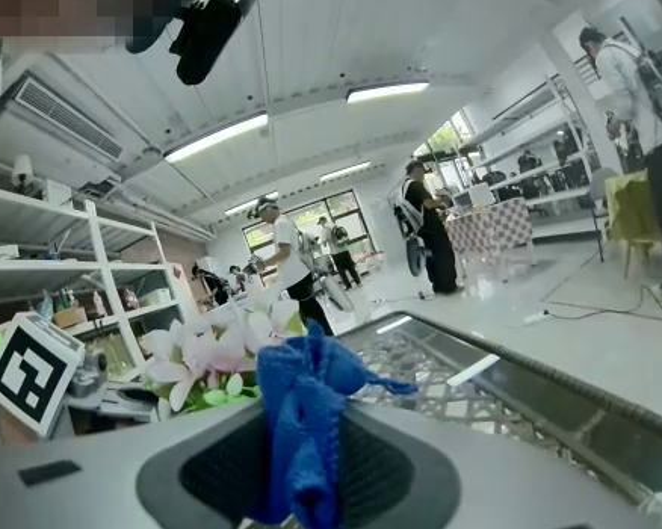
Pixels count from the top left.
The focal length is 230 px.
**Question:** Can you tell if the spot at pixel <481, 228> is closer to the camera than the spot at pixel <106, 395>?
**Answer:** No.

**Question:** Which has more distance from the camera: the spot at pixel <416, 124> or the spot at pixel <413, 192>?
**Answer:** That would be the spot at pixel <416, 124>.

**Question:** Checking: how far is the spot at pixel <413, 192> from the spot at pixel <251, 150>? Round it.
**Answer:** Around 8 ft, point to point.

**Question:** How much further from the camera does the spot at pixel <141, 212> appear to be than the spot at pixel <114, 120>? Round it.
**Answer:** 4 ft farther.

